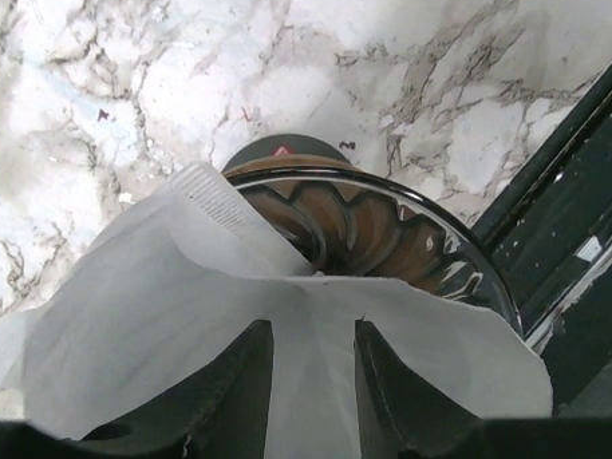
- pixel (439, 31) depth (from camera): 29.7 centimetres
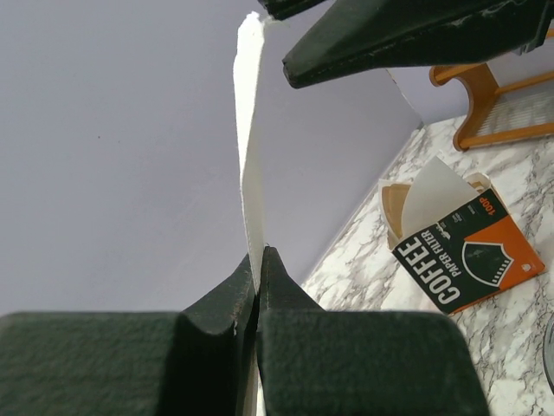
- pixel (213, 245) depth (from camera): 68.3 centimetres
